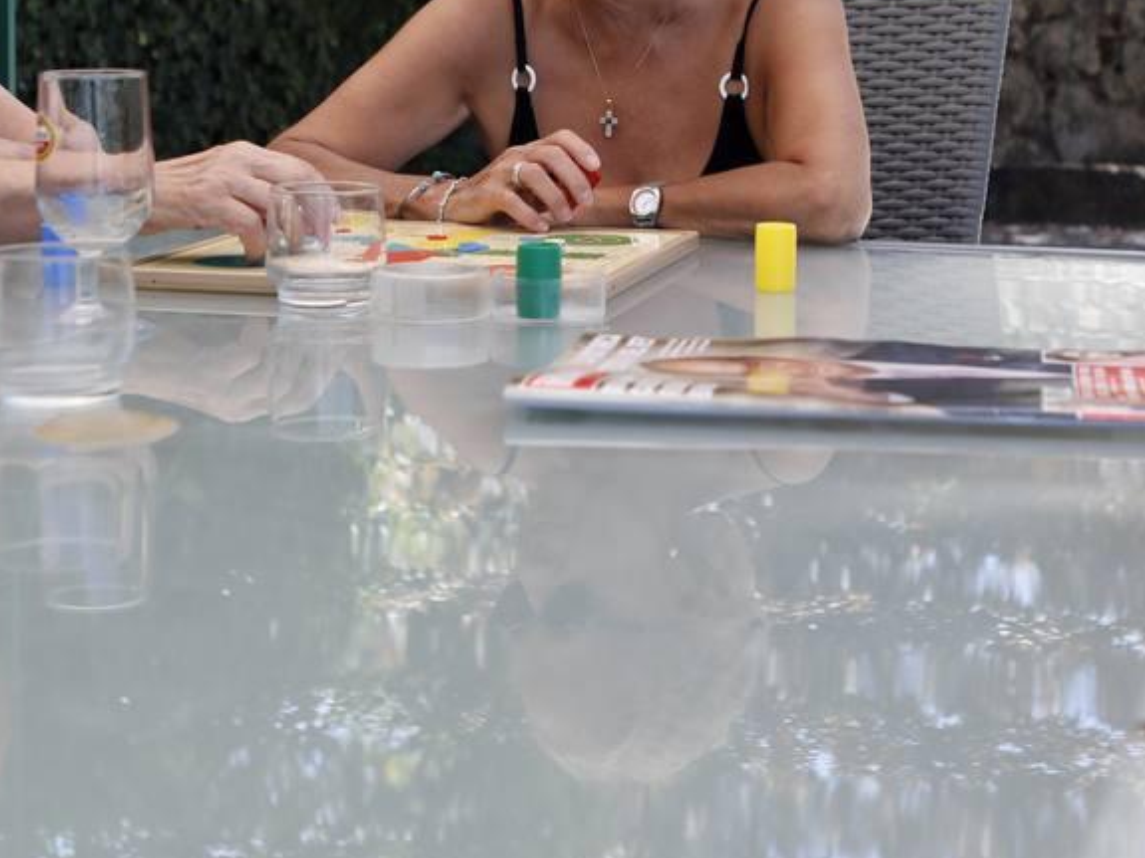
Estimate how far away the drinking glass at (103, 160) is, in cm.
214.1
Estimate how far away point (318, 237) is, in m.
2.338
